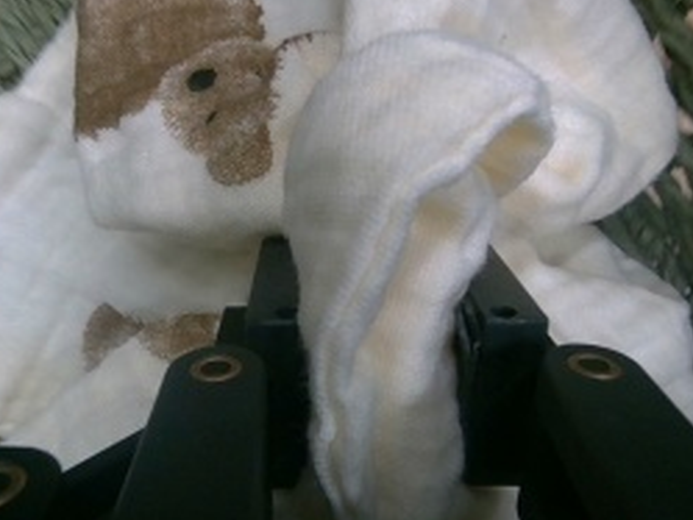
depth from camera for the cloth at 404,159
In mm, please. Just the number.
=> 77
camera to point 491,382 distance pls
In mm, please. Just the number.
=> 80
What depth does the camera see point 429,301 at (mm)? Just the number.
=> 81
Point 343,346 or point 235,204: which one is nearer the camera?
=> point 343,346
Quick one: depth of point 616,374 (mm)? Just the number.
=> 75
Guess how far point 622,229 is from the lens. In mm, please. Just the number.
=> 148
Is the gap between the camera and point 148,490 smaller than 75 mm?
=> Yes.
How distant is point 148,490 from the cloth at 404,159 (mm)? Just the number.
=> 48
